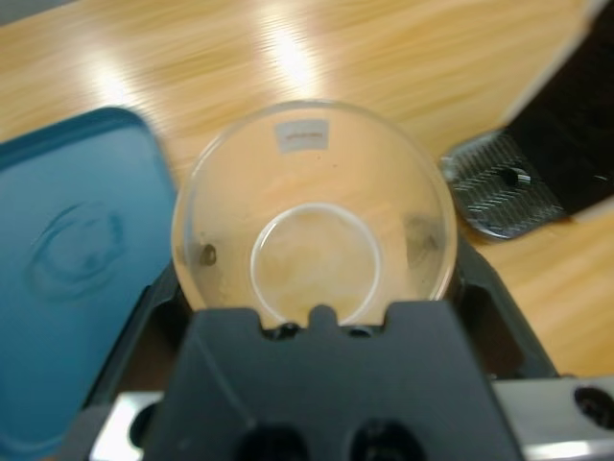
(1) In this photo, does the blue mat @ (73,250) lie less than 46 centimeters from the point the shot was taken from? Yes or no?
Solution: yes
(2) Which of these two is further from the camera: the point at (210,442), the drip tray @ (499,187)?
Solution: the drip tray @ (499,187)
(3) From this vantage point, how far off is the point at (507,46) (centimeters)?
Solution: ~29 centimeters
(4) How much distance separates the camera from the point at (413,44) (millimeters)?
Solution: ~287 millimeters
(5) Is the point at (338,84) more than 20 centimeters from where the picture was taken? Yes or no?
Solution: yes
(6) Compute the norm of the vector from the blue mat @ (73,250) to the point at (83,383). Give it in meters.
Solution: ~0.10 meters
